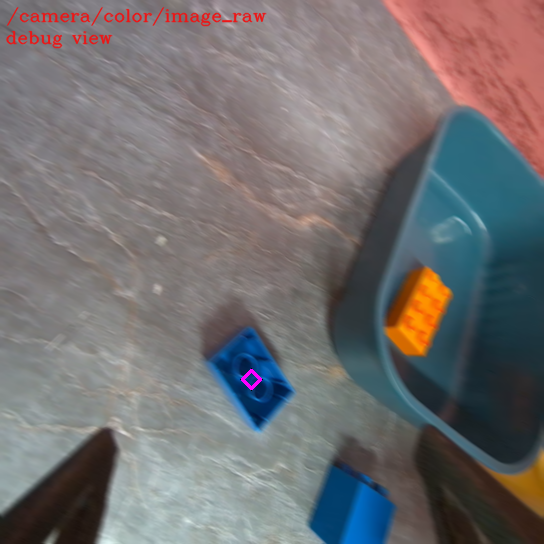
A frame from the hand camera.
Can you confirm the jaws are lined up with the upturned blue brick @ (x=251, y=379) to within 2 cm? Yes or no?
No.
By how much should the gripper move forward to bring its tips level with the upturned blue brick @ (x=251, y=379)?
7.6 cm.
